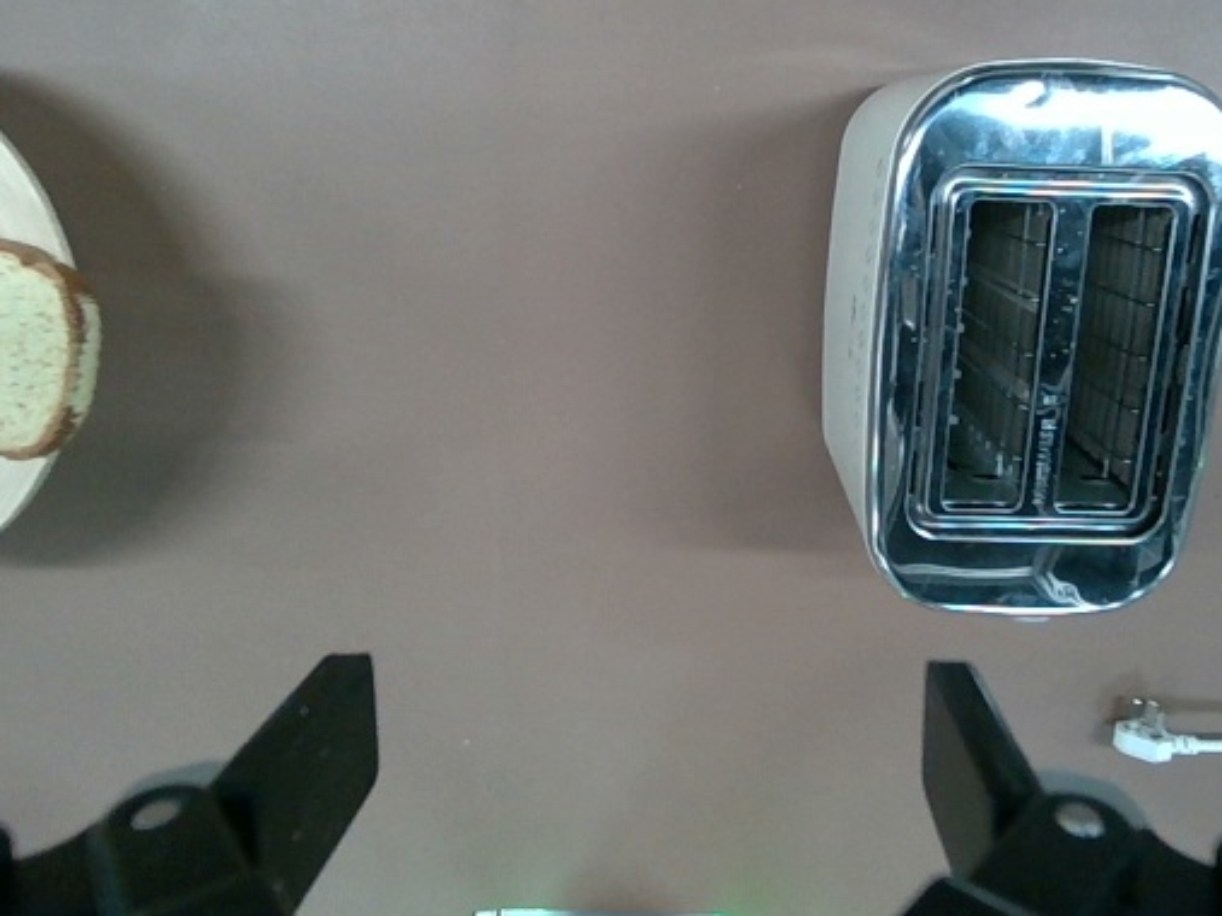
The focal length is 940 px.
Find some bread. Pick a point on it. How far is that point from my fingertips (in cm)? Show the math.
Where the fingertips would meet: pixel (658, 681), depth ≈ 16.4 cm
Bread: pixel (20, 312), depth ≈ 51.4 cm
Ahead = object depth - fingertip depth = 51.4 - 16.4 = 35.0 cm
Right of the fingertips ≈ -37.9 cm
Down from the fingertips ≈ -7.6 cm
Total distance = √(ahead² + right² + down²) = √(35.0² + (-37.9)² + (-7.6)²) = 52.1 cm
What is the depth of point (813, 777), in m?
0.658
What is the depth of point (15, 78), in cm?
53.4
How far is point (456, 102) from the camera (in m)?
0.545
